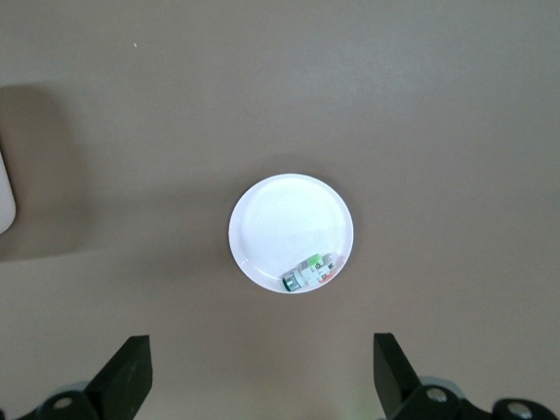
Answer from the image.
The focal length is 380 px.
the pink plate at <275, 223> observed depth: 57.0cm
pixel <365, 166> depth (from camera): 55.0cm
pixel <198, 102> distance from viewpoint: 53.9cm
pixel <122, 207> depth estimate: 57.8cm
